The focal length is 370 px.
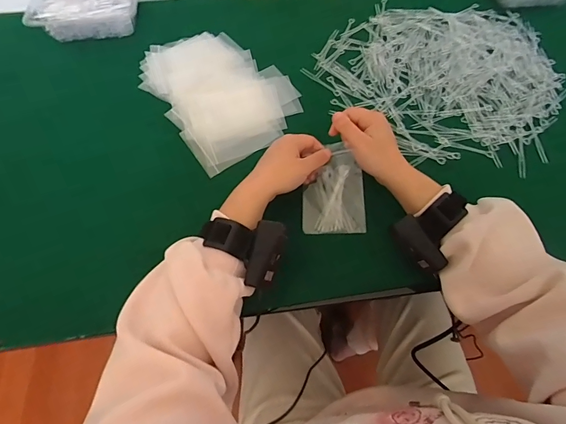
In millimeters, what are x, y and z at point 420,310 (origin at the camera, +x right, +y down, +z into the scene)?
(241, 172, 643)

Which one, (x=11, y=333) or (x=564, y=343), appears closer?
(x=564, y=343)

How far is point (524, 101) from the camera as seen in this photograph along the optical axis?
21.54 inches

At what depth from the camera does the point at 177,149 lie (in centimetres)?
51.9

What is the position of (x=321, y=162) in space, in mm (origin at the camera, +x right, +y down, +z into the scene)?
(51, -65, 480)

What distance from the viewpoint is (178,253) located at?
395 mm

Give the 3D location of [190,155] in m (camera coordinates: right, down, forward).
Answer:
(-0.128, -0.080, 0.522)

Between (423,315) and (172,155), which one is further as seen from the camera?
(423,315)

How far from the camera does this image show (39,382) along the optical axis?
120.7cm

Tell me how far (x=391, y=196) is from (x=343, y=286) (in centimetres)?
14.3

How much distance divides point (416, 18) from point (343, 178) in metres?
0.399

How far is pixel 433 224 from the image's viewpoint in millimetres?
408

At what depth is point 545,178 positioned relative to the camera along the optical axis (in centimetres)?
49.0

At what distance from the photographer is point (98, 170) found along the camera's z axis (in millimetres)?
486

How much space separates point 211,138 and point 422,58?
379 mm

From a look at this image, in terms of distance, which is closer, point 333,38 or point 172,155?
point 172,155

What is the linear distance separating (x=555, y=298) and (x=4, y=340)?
0.633m

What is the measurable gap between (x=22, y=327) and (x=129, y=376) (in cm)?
26.2

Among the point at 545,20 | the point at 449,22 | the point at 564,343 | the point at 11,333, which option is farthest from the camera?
the point at 545,20

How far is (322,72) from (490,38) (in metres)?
0.305

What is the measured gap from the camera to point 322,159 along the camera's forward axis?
481 mm

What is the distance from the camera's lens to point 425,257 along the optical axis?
0.409 meters

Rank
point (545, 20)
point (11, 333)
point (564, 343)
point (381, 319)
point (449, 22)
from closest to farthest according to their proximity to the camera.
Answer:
point (564, 343) < point (11, 333) < point (449, 22) < point (381, 319) < point (545, 20)
